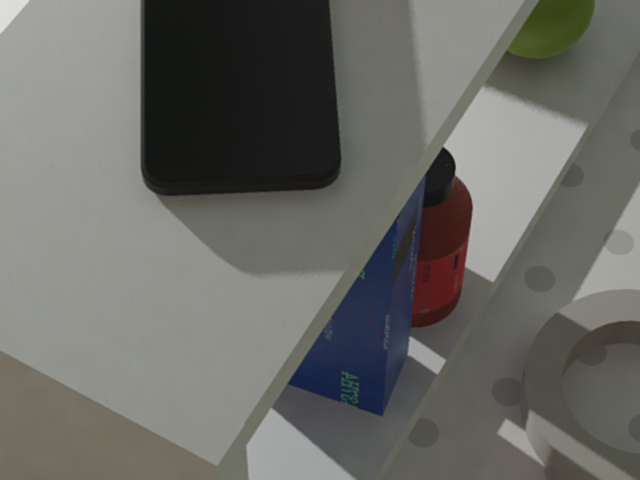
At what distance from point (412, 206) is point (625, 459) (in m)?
0.196

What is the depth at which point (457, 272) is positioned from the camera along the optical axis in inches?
33.59

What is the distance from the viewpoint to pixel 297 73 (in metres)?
0.647

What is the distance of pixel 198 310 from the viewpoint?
0.599 metres

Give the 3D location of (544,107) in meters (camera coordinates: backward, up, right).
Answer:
(-0.959, 0.075, 0.127)

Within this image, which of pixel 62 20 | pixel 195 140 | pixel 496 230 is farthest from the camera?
pixel 496 230

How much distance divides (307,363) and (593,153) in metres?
0.234

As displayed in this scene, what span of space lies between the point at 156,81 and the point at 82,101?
0.099 ft

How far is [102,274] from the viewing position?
60.7 centimetres

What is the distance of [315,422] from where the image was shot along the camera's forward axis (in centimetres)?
85.1

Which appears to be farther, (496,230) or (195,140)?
(496,230)

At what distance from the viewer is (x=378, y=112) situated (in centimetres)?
64.7

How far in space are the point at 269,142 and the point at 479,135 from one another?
338mm

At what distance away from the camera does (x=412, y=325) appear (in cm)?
87.9

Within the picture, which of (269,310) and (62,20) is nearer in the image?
(269,310)

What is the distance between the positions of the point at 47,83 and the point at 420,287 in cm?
26.2

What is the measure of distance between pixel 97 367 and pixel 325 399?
0.286m

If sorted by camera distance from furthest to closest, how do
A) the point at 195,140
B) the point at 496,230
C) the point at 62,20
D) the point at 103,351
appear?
the point at 496,230
the point at 62,20
the point at 195,140
the point at 103,351

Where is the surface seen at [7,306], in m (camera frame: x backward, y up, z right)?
(-0.599, -0.024, -0.111)

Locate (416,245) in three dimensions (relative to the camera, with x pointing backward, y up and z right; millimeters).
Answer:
(-778, -3, 44)

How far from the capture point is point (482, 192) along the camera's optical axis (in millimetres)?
928

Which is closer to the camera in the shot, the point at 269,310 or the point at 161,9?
the point at 269,310

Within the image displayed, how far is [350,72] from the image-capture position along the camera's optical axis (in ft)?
2.157
